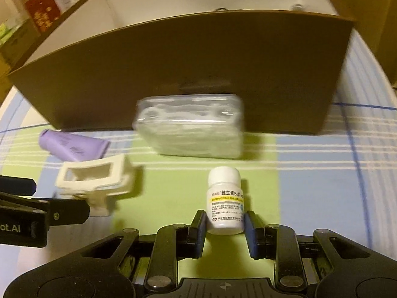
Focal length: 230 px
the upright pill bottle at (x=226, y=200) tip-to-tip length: 4.5 centimetres.
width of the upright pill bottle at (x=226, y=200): 2.4 centimetres.
